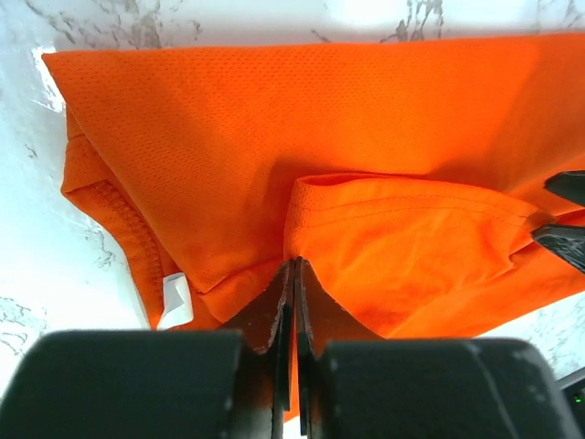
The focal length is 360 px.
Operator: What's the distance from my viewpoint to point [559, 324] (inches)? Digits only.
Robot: 15.5
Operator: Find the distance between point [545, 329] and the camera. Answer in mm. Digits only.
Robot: 384
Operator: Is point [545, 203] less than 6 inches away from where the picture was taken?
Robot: no
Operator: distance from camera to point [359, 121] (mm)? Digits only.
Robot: 142
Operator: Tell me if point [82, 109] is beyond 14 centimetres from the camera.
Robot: no
